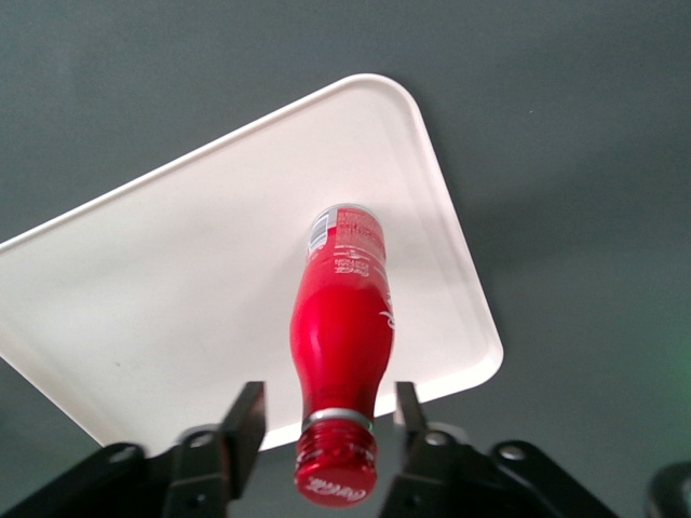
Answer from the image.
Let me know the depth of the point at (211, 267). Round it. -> approximately 12 inches
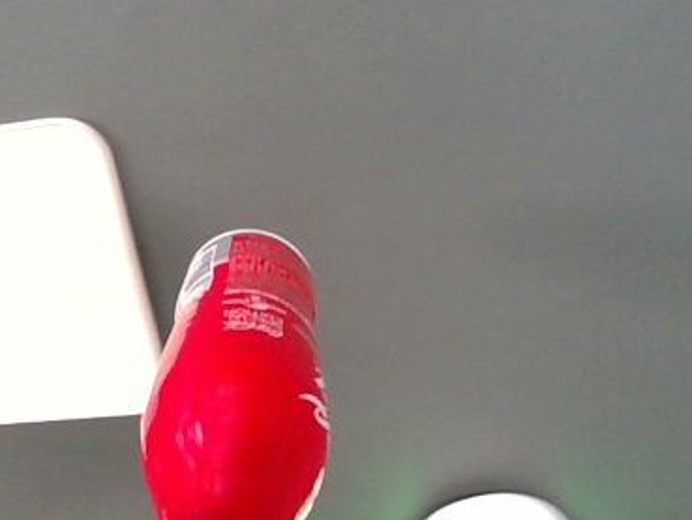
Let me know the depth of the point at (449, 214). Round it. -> approximately 22 inches
